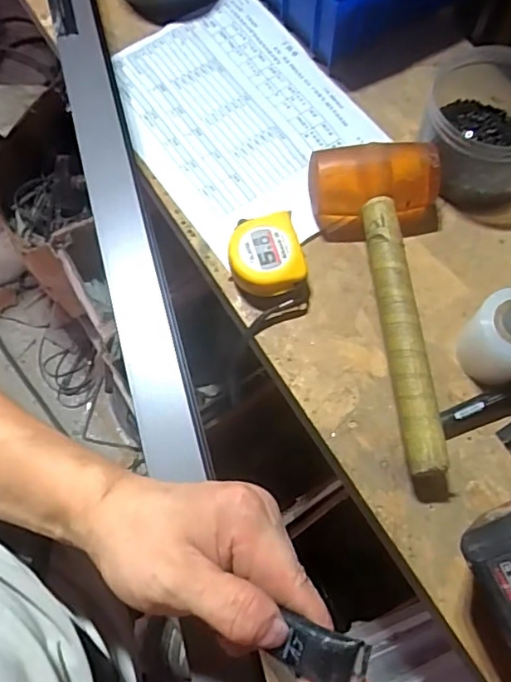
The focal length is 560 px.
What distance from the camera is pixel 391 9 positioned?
603 mm

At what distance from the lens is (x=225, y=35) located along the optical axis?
601 mm

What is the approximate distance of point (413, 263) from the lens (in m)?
0.50

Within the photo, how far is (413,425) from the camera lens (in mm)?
408

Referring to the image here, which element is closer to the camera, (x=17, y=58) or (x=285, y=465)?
(x=285, y=465)

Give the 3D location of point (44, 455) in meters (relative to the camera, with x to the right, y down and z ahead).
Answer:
(-0.111, 0.060, 0.297)

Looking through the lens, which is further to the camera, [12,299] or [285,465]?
[12,299]

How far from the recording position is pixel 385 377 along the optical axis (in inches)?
18.26

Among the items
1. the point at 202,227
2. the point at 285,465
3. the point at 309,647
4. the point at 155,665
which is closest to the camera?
the point at 309,647

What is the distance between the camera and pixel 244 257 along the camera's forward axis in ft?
1.55

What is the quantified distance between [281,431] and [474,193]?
0.47m

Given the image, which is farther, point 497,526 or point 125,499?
point 497,526

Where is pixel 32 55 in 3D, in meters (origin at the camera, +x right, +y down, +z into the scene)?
(-0.696, -0.895, 1.812)

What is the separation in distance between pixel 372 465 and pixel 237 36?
0.46 metres

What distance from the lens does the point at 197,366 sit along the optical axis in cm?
106.2

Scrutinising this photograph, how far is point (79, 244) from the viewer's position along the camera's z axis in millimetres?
1051

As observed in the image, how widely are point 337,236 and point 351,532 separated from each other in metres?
0.62

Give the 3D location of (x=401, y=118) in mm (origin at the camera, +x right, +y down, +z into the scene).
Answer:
(148, -225, 568)

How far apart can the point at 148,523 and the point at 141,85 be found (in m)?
0.48

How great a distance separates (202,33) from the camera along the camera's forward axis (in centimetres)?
60.4

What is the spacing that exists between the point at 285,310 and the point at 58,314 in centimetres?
113.7

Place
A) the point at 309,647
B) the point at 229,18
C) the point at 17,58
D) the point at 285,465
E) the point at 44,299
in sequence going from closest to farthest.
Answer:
the point at 309,647, the point at 229,18, the point at 285,465, the point at 44,299, the point at 17,58

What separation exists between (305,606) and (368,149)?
36.4 centimetres
